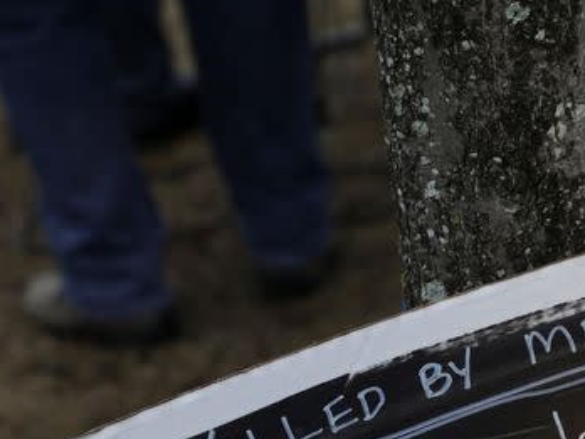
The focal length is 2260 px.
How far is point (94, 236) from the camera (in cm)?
364.2
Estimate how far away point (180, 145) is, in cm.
450.5
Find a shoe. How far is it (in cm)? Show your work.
Position in the image: (89, 325)
Edge pixels: (22, 298), (173, 335)
Apparent size = sqrt((173 - 22)^2 + (335 - 298)^2) = 155 px
Real size ≈ 26.0 cm
Depth = focal length * real size / apparent size = 2260 * 26.0 / 155 = 379.1 cm
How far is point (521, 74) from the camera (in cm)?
225.2
